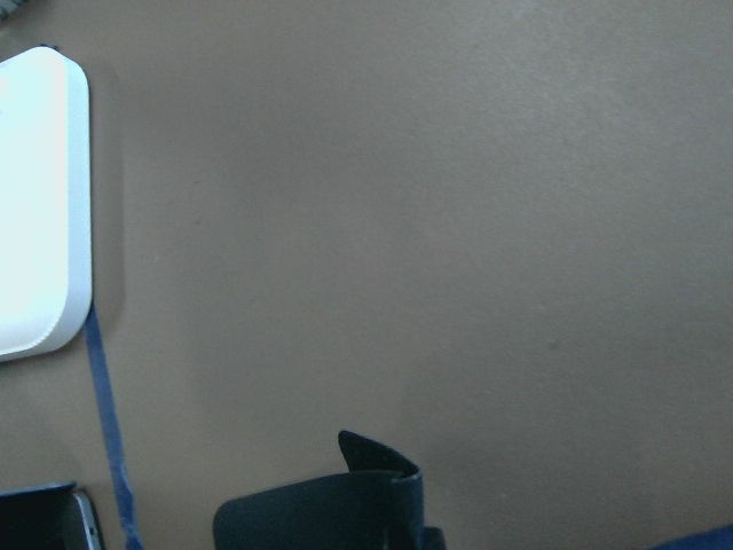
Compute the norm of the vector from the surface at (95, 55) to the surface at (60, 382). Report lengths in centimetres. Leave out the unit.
18.3
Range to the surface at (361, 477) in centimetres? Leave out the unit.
14.7
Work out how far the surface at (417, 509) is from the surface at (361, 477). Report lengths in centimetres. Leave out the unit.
1.8
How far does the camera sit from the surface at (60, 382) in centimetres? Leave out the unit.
27.0
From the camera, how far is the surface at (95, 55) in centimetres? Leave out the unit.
30.3
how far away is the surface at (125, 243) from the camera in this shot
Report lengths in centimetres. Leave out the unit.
27.1
